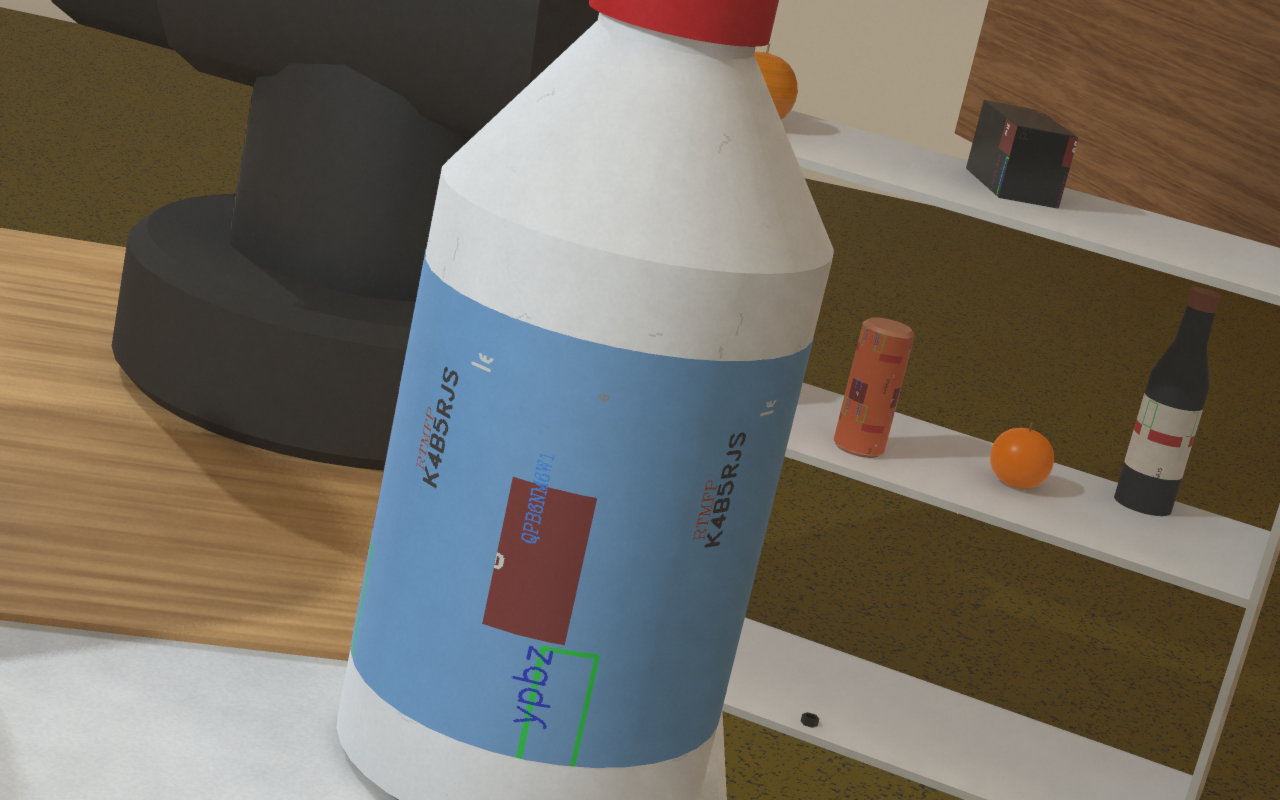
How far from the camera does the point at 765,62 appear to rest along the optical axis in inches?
90.59

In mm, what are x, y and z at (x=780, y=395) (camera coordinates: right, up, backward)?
(23, 1, -375)

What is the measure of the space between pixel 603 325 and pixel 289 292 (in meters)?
0.187

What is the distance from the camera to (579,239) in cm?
35.3

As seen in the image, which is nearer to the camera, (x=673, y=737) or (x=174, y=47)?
(x=673, y=737)

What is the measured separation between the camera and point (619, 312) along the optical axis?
0.355 metres

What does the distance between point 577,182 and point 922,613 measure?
244.7 cm

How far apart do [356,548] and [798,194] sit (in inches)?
6.10

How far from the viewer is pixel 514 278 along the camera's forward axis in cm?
35.9

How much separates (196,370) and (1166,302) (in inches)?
168.56

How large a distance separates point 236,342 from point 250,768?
15.1 centimetres

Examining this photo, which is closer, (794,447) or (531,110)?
(531,110)

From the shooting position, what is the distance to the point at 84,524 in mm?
467

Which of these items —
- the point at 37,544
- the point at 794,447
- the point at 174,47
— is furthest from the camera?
the point at 794,447

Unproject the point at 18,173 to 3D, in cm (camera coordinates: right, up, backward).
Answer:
(-100.8, 36.7, -374.6)

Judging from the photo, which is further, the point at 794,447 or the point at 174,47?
the point at 794,447

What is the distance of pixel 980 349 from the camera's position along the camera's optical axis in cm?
398.4

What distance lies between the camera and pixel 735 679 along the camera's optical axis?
2.446 m

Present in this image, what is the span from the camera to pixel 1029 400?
12.287 ft

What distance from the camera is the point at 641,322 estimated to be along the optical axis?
0.356m

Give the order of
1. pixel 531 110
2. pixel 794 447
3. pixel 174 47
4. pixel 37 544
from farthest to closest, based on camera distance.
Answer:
1. pixel 794 447
2. pixel 174 47
3. pixel 37 544
4. pixel 531 110

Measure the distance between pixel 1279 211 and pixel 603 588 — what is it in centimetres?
471.8

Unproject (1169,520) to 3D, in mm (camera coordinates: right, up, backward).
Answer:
(536, -122, -2339)
